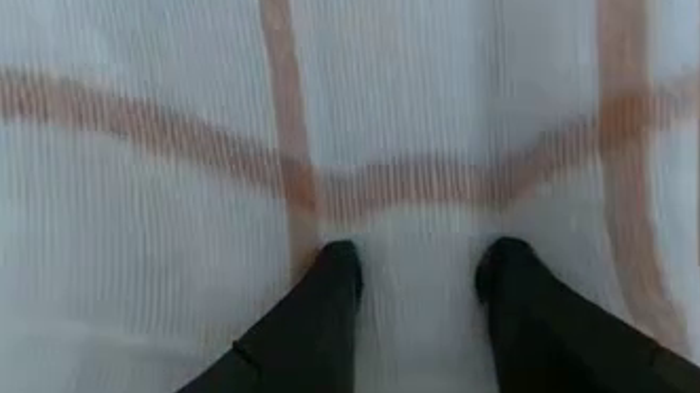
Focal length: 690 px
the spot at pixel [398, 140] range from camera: 106 millimetres
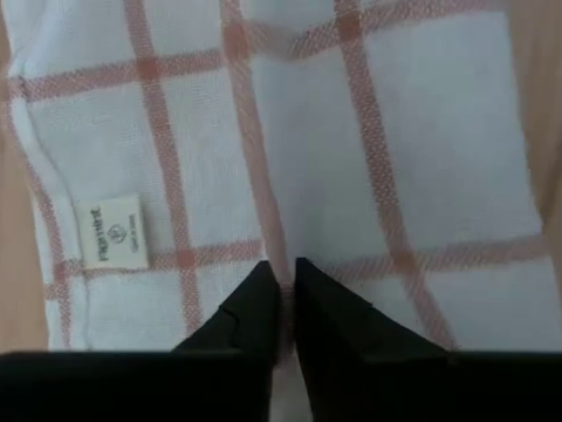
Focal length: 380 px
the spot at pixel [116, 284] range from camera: 127 millimetres
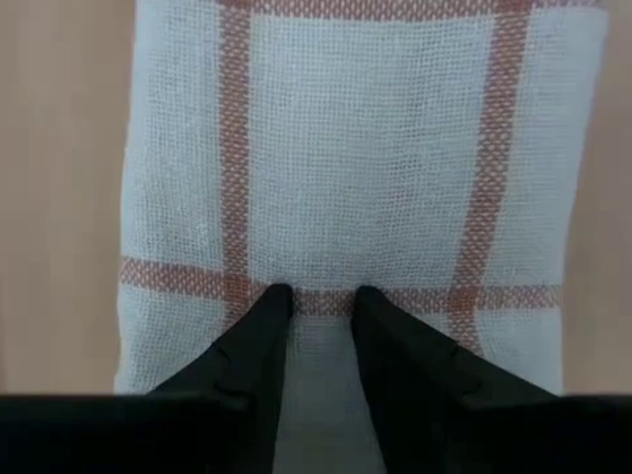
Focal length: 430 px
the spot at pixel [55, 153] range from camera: 101 millimetres
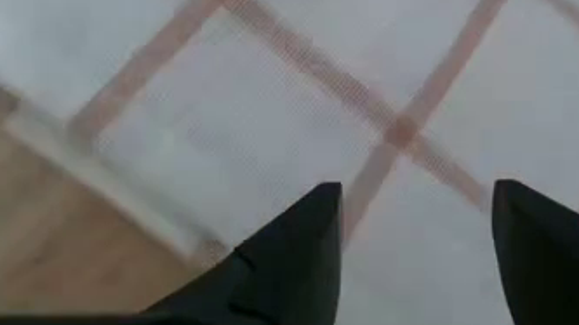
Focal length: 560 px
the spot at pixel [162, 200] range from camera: 141 millimetres
